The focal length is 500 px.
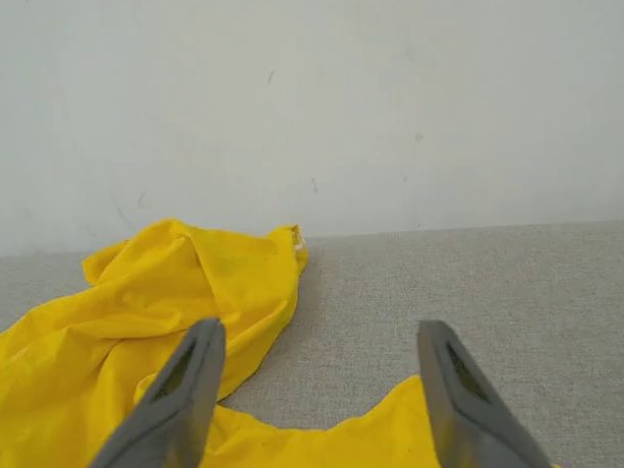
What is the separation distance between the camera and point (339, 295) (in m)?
0.375

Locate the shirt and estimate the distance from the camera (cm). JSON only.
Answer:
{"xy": [32, 433], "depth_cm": 25.2}

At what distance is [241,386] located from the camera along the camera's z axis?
299 millimetres

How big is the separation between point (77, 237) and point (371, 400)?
22.21 inches

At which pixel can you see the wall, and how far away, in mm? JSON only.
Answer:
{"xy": [286, 57], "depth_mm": 528}

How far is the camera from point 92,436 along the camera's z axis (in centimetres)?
26.0

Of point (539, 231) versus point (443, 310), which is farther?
point (539, 231)

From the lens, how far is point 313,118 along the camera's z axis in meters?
0.560

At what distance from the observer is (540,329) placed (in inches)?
12.15

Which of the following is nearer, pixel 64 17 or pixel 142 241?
pixel 142 241

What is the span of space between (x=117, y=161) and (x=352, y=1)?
33.5cm

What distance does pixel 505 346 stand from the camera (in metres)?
0.298

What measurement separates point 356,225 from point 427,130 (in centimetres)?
14.4

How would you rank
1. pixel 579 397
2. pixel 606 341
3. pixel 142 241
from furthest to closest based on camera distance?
pixel 142 241 → pixel 606 341 → pixel 579 397

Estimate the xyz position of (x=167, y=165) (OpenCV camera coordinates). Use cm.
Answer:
(-17.4, -8.2, 61.8)

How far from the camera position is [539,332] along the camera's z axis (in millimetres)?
305

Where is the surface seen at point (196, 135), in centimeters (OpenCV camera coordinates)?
(-13.2, -11.2, 59.2)

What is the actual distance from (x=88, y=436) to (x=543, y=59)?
0.498 metres

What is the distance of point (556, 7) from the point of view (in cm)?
46.6
